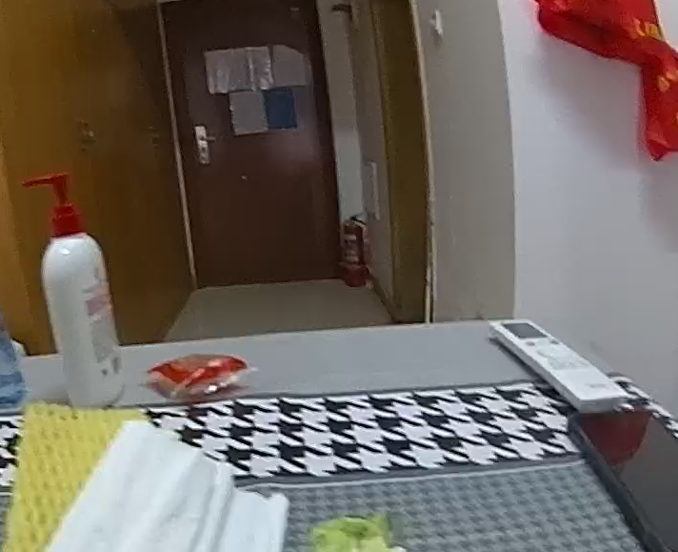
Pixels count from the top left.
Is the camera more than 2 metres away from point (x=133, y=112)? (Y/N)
Y
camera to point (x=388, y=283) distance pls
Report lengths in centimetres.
316.6 centimetres
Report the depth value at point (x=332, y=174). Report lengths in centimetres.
393.2 centimetres
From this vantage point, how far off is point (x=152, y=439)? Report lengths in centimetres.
24.5 centimetres
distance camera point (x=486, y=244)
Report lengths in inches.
63.4 inches
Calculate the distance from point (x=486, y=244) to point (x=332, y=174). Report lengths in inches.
95.8 inches
